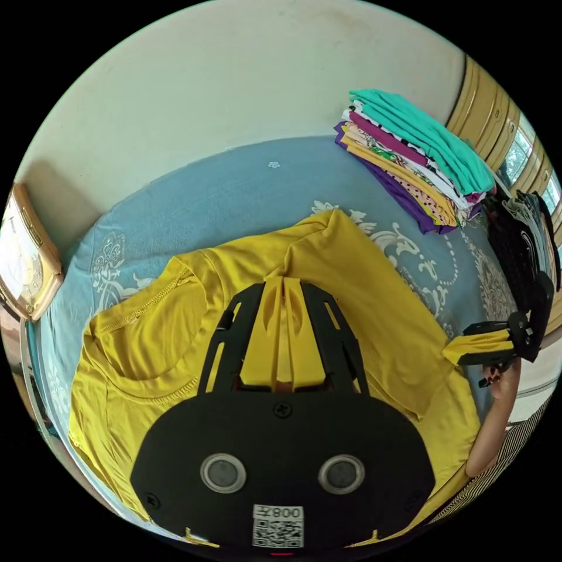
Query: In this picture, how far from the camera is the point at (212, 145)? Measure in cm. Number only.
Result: 35.5
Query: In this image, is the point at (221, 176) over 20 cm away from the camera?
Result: yep
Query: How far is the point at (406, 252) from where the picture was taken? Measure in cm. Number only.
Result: 27.5
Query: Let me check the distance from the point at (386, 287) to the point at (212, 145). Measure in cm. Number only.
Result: 57.6
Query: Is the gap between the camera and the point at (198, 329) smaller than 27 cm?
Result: yep
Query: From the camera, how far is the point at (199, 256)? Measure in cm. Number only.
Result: 21.0
